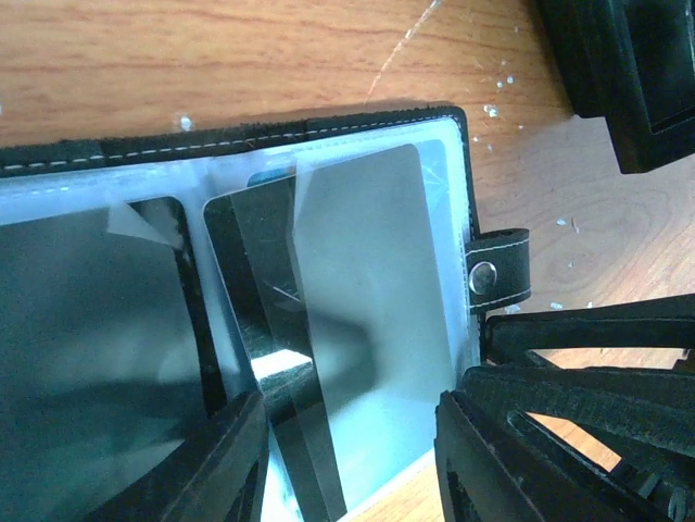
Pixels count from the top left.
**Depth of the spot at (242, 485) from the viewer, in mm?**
81 mm

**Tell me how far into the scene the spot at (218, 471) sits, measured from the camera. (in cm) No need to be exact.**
7 cm

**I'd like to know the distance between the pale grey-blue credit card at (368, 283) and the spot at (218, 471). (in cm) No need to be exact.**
5 cm

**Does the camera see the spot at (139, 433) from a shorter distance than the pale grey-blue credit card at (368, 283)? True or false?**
true

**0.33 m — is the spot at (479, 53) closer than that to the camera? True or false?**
true

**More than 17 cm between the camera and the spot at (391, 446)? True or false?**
false

